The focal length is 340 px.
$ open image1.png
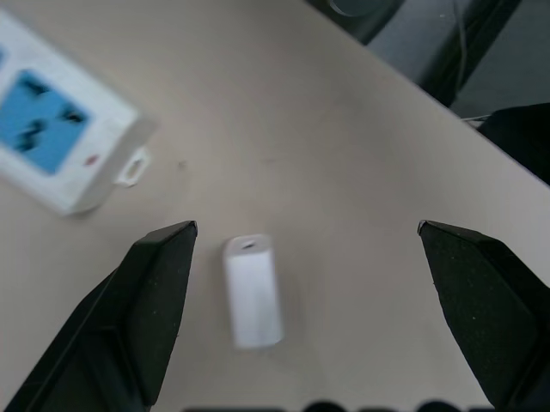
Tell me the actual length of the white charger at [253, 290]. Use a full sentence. The length of the white charger at [253, 290] is about 5.7 cm.
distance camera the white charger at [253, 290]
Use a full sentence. From the lens, the white charger at [253, 290] is about 16.6 cm away.
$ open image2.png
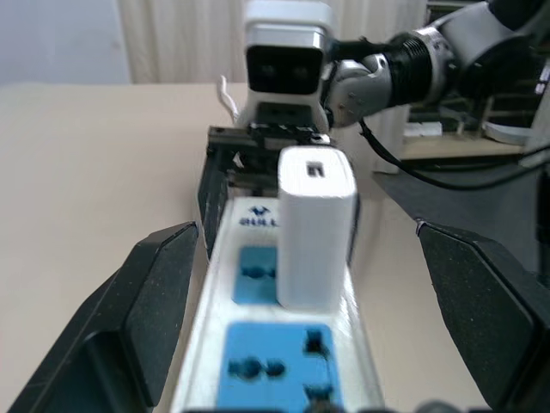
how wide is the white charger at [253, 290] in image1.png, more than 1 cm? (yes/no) Yes.
